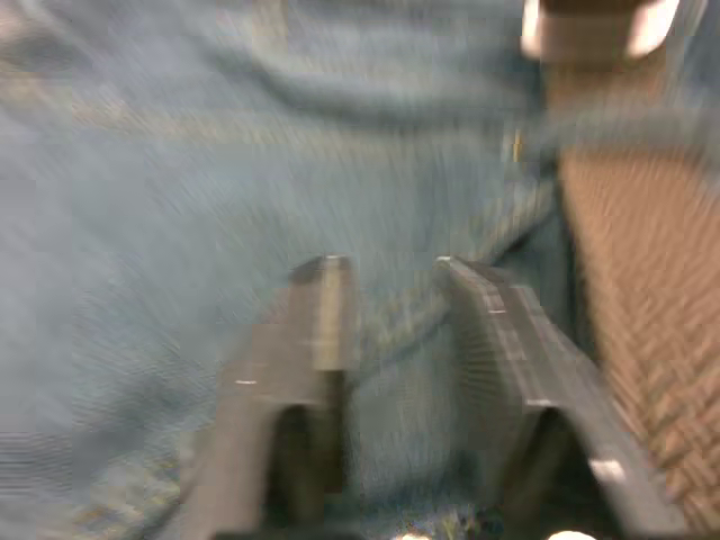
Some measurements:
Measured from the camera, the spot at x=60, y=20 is 0.185m away.
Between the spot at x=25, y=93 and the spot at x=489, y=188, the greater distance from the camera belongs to the spot at x=25, y=93.
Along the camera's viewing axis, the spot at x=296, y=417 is 0.061m out.
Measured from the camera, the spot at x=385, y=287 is 0.122m away.
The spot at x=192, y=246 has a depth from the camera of 0.136m.
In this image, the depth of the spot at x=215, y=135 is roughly 0.163m.
